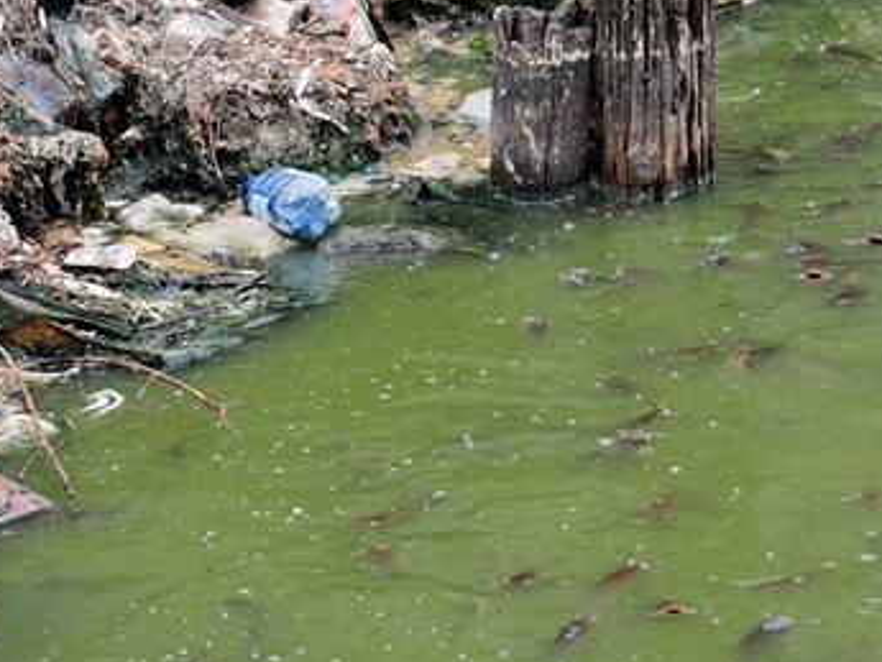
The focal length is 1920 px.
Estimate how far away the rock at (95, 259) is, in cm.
724.6
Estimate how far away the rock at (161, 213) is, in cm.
790.4
